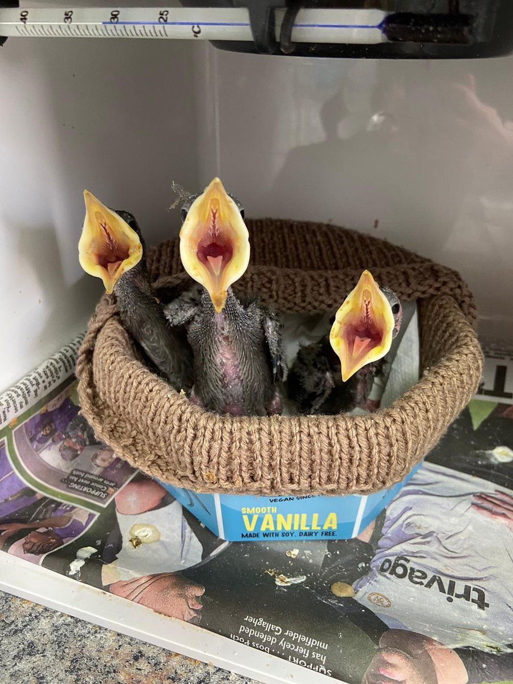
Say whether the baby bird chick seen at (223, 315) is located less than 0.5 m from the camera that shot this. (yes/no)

yes

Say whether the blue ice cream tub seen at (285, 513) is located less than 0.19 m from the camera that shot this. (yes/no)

no

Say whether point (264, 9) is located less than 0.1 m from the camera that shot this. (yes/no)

no

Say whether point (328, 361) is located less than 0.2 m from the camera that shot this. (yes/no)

no

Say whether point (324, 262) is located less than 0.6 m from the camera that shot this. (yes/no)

yes

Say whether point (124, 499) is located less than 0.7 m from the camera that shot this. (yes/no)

yes

